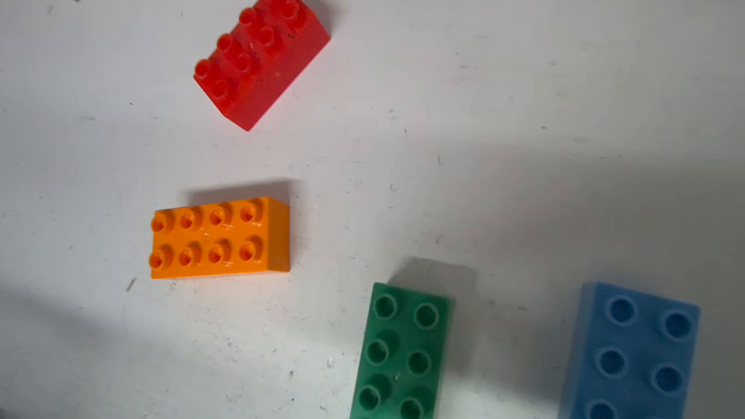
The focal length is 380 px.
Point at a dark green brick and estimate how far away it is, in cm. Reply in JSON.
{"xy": [399, 381], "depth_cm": 14.5}
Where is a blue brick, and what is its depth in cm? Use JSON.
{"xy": [631, 395], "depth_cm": 12.4}
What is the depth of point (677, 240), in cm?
14.3
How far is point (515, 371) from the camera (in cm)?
15.2
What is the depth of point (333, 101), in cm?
19.0
